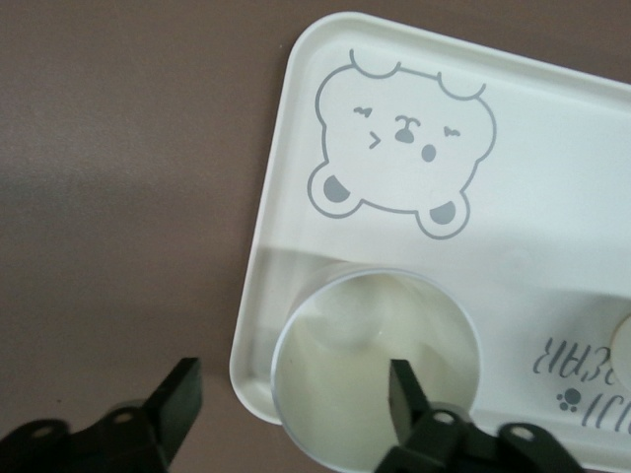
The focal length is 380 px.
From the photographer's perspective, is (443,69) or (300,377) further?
(443,69)

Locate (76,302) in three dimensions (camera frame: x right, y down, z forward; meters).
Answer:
(-0.132, 0.033, 0.207)

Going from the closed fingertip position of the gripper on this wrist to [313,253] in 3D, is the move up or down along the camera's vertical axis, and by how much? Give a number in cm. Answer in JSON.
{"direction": "up", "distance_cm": 5.5}

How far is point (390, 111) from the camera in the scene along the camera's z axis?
20.9cm

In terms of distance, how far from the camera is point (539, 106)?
0.216 metres

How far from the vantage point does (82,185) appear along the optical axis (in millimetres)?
202

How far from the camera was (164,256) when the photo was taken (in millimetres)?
208

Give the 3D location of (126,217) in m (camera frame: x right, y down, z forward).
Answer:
(-0.103, -0.013, 0.205)

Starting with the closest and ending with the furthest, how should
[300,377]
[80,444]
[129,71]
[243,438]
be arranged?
[80,444] < [300,377] < [129,71] < [243,438]

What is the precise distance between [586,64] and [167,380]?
27.2cm

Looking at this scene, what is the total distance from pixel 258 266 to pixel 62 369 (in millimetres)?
123

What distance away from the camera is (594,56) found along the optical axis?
0.219 meters

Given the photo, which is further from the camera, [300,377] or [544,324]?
[544,324]

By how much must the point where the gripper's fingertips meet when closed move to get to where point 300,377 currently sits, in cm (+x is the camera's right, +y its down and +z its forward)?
(0.2, -0.3, 0.1)

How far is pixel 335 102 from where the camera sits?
0.206 m

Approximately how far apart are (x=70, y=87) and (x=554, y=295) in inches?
11.62

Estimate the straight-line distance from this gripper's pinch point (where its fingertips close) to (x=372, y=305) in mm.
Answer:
70

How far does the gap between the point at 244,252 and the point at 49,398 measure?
0.442 feet

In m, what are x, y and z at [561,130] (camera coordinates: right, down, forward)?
(0.140, -0.064, 0.219)

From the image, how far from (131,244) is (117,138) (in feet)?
0.187

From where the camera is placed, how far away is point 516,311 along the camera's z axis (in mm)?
227

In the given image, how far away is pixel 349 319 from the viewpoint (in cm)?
21.4

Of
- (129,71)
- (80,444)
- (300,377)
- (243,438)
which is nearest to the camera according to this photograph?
(80,444)

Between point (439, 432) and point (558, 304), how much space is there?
168mm

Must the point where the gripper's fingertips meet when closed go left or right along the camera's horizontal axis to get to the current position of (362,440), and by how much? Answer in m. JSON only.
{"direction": "right", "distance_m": 0.028}

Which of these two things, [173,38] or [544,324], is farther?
[544,324]

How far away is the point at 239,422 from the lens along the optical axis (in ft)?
0.722
